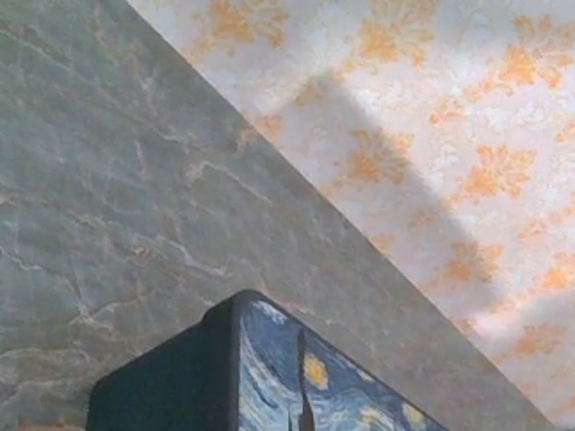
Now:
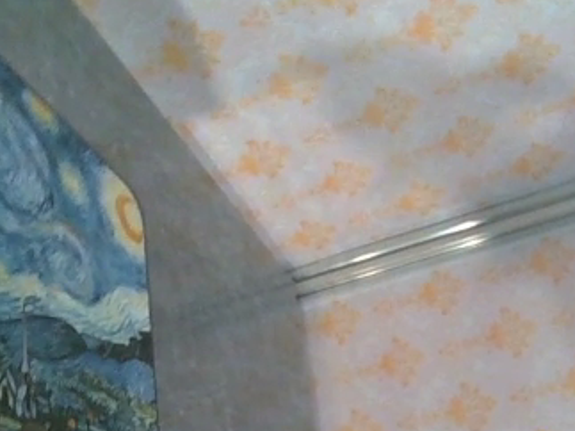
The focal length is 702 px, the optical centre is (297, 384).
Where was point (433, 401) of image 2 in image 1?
out of view
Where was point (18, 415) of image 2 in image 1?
out of view
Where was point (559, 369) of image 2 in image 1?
out of view
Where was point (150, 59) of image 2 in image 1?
[436, 275]
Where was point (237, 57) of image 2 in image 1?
[515, 262]
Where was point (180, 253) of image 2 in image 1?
out of view
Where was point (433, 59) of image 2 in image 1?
out of view
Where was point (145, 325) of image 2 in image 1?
out of view
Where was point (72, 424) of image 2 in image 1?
out of view
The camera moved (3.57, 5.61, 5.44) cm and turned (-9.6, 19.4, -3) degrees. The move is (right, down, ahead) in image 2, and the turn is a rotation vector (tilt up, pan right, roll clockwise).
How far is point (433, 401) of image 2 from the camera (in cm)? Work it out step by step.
In image 1: out of view, so can't triangulate
Depth by eye ≈ 76.4 cm
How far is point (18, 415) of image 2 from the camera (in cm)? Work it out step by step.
In image 1: out of view, so can't triangulate
Depth by eye ≈ 18.6 cm
